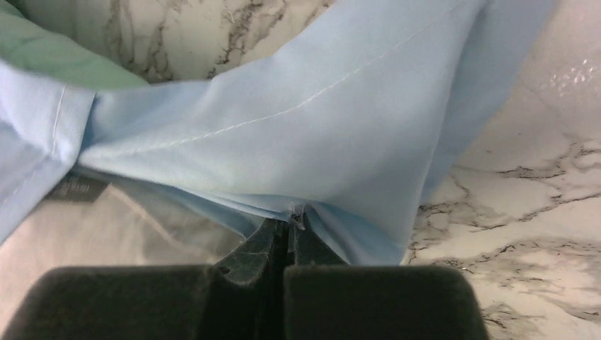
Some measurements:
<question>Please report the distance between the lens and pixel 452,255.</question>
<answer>approx. 16.1 cm</answer>
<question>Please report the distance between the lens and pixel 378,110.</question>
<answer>approx. 13.3 cm</answer>
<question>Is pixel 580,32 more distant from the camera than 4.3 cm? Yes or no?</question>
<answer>yes</answer>
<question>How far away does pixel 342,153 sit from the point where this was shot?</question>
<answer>approx. 14.0 cm</answer>
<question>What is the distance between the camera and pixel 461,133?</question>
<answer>approx. 13.0 cm</answer>
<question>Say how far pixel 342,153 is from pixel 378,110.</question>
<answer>approx. 2.4 cm</answer>
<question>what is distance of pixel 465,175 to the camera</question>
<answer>approx. 13.7 cm</answer>
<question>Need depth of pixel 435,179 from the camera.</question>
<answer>approx. 14.6 cm</answer>
